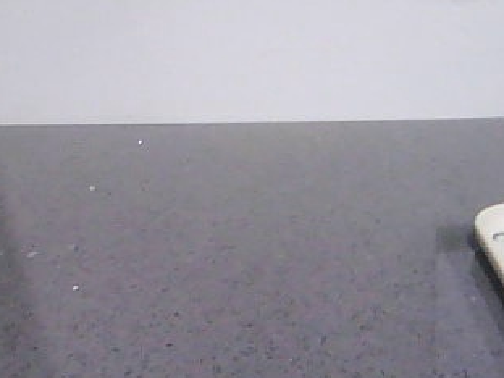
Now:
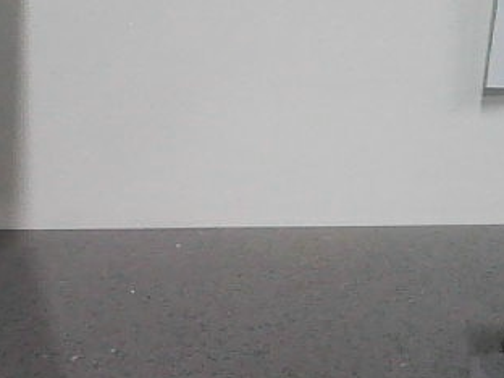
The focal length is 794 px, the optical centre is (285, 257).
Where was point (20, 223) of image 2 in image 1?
out of view
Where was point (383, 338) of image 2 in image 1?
[349, 231]
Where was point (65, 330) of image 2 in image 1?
[21, 227]
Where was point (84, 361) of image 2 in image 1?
[42, 257]
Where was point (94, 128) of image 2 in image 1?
[46, 15]
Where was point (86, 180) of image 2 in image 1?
[40, 72]
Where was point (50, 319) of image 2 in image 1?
[6, 215]
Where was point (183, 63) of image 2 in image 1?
out of view
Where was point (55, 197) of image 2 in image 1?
[8, 91]
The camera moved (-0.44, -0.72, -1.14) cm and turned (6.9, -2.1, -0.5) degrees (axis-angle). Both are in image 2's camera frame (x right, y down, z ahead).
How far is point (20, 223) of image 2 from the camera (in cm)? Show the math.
In image 1: out of view, so can't triangulate
Depth by eye ≈ 70.3 cm
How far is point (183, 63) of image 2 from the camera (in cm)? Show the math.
In image 1: out of view, so can't triangulate
Depth by eye ≈ 66.2 cm
